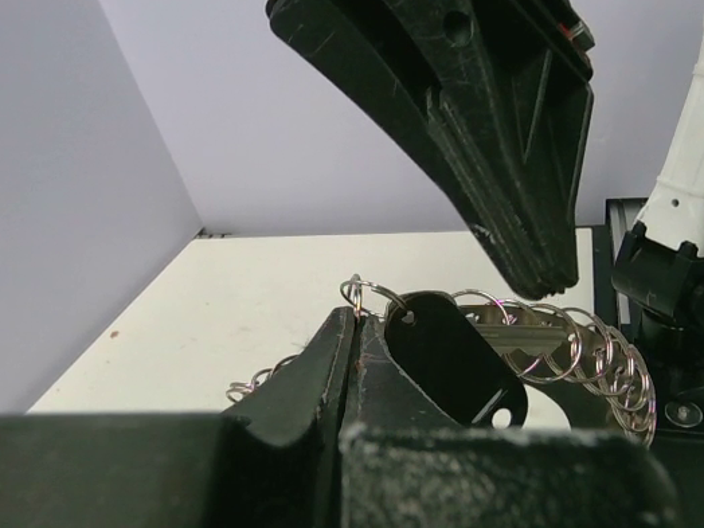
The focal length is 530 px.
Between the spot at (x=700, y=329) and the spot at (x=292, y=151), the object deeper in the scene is the spot at (x=292, y=151).
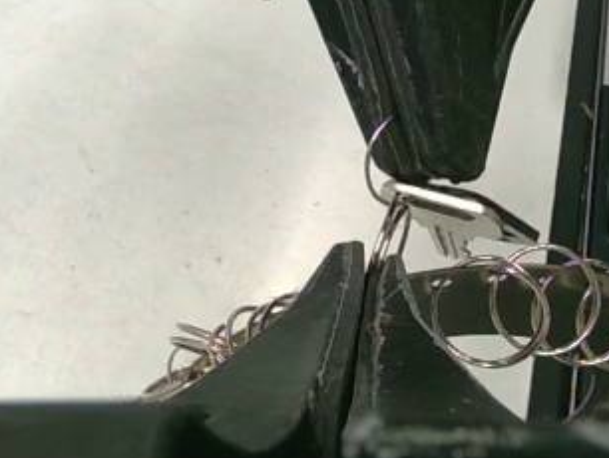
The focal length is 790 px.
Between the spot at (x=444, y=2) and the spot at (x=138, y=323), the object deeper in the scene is the spot at (x=138, y=323).
